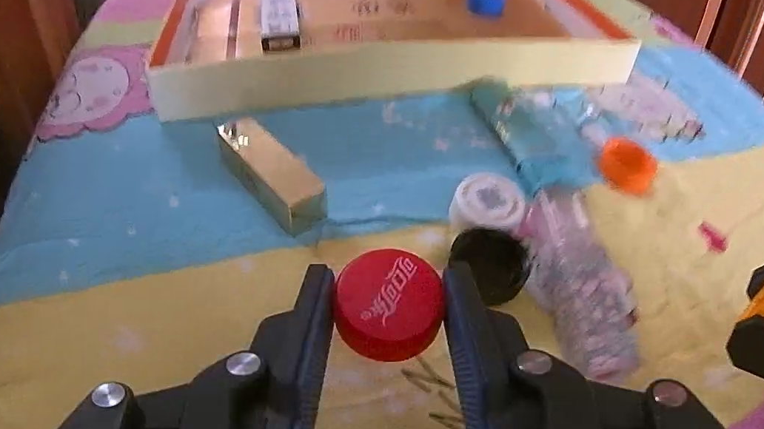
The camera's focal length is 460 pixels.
(1) If I stand where the camera is, which way do I move my hand to go from the white cap located at [488, 202] to the orange cap located at [626, 163], right or left?
(A) right (B) left
Solution: (A) right
(2) Sweeping your eyes across this photo in one direction, from which side, left or right, should you start so that the teal bottle located at [532, 135] is seen before the red bottle cap located at [389, 314]?
(A) left (B) right
Solution: (B) right
(3) Suppose a leash fixed at the camera lets a toy go as far as the blue cap located at [486, 2] at most. Could the toy get to the black cap located at [489, 262]?
(A) yes (B) no
Solution: (A) yes
(4) If you slide a sheet of paper down over the printed photo from its top edge, which of the red bottle cap located at [389, 314] or the orange cap located at [626, 163] gets hidden first?
(A) the orange cap (B) the red bottle cap
Solution: (A) the orange cap
(5) To correct an aim that landed on the orange cap located at [626, 163] when the red bottle cap located at [389, 314] was the target, which way in the image should it move, left or right?
(A) right (B) left
Solution: (B) left
